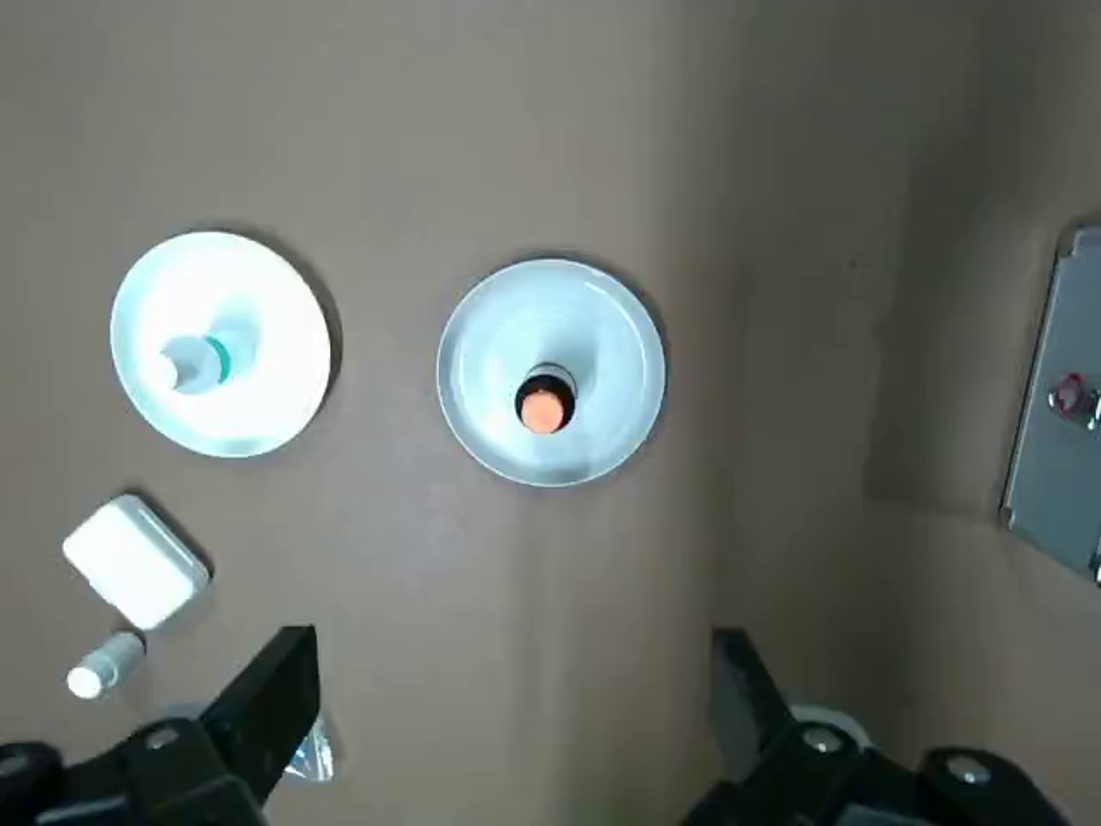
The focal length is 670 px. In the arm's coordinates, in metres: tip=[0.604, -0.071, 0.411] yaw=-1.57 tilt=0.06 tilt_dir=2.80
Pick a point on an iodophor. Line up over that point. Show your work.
Iodophor: at (546, 408)
Spot straight below the gripper: (558, 414)
Offset right in the picture ≈ -0.009 m
Offset up in the picture ≈ 0.004 m
Picture right, in the arm's axes = (cos(yaw), sin(yaw)) = (cos(-1.57), sin(-1.57)) = (0.001, -1.000)
Picture up, in the arm's axes = (-sin(yaw), cos(yaw)) = (1.000, 0.001)
Move = offset right × picture right + offset up × picture up = -0.009 × (0.001, -1.000) + 0.004 × (1.000, 0.001) = (0.004, 0.009) m
Goal = tip + move = (0.604, -0.071) + (0.004, 0.009) = (0.608, -0.062) m
Length of the move = √(0.004² + 0.009²) = 0.010 m
Lined up already (within 0.02 m)? 0.010 < 0.02, so yes
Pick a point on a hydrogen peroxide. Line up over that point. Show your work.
Hydrogen peroxide: at (195, 365)
Spot straight below the gripper: (558, 414)
Offset right in the picture ≈ -0.277 m
Offset up in the picture ≈ 0.031 m
Picture right, in the arm's axes = (cos(yaw), sin(yaw)) = (cos(-1.57), sin(-1.57)) = (0.001, -1.000)
Picture up, in the arm's axes = (-sin(yaw), cos(yaw)) = (1.000, 0.001)
Move = offset right × picture right + offset up × picture up = -0.277 × (0.001, -1.000) + 0.031 × (1.000, 0.001) = (0.031, 0.277) m
Goal = tip + move = (0.604, -0.071) + (0.031, 0.277) = (0.635, 0.206) m
Length of the move = √(0.031² + 0.277²) = 0.279 m
Lined up already (within 0.02 m)? 0.279 ≥ 0.02, so no
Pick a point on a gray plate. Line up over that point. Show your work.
Gray plate: at (477, 432)
Spot straight below the gripper: (558, 414)
Offset right in the picture ≈ -0.071 m
Offset up in the picture ≈ -0.032 m
Picture right, in the arm's axes = (cos(yaw), sin(yaw)) = (cos(-1.57), sin(-1.57)) = (0.001, -1.000)
Picture up, in the arm's axes = (-sin(yaw), cos(yaw)) = (1.000, 0.001)
Move = offset right × picture right + offset up × picture up = -0.071 × (0.001, -1.000) + (-0.032) × (1.000, 0.001) = (-0.032, 0.071) m
Goal = tip + move = (0.604, -0.071) + (-0.032, 0.071) = (0.572, 0.000) m
Length of the move = √((-0.032)² + 0.071²) = 0.078 m
Lined up already (within 0.02 m)? 0.078 ≥ 0.02, so no
